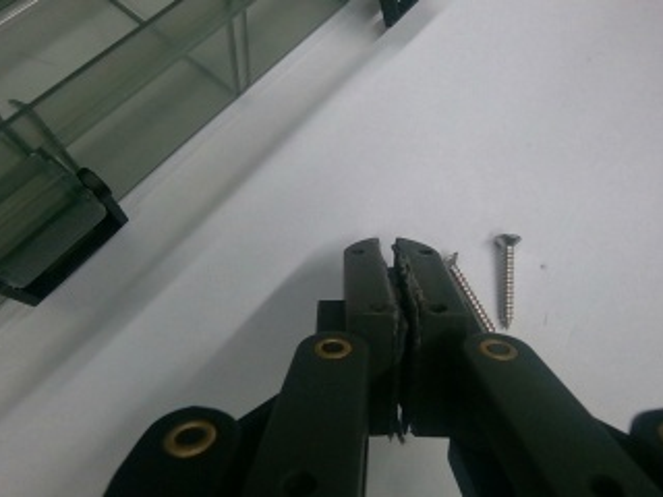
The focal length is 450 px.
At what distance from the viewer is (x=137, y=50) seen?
0.081 meters

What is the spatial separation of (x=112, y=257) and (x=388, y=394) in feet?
0.245

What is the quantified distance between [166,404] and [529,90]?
0.139 metres

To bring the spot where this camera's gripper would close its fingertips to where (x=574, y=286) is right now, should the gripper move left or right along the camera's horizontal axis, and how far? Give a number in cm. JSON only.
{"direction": "right", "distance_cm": 5.4}

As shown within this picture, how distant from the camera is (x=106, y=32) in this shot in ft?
0.418

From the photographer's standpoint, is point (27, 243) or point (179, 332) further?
point (179, 332)

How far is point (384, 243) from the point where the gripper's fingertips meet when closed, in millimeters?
11

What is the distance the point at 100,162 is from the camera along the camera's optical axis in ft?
0.364

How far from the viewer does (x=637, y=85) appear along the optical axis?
14.9 cm

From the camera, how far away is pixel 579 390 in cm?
11.3

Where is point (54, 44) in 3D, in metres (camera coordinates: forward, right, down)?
(0.124, -0.075, -0.055)

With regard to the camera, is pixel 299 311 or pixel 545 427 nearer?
pixel 545 427

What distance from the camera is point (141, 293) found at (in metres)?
0.108

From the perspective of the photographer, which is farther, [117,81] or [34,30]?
[34,30]

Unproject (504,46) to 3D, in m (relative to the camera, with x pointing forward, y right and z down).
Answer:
(0.147, 0.058, -0.067)

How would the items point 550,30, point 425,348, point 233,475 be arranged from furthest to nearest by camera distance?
point 550,30, point 425,348, point 233,475

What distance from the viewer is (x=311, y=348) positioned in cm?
6.8

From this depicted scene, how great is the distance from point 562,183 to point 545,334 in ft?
0.155

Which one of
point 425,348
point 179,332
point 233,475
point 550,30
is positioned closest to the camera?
point 233,475

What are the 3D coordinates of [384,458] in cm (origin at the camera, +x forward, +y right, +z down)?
(10.3, 1.2, 4.8)

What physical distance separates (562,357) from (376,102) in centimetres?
8.8

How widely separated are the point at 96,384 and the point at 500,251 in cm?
10.5

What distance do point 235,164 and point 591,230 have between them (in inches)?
4.08

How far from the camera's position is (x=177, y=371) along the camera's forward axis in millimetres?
104

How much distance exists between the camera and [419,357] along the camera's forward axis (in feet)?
0.242

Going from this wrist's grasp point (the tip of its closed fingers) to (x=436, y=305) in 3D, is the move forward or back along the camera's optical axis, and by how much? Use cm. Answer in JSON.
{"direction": "back", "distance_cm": 3.8}

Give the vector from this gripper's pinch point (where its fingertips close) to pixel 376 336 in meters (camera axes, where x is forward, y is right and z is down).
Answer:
(-0.039, -0.006, 0.007)
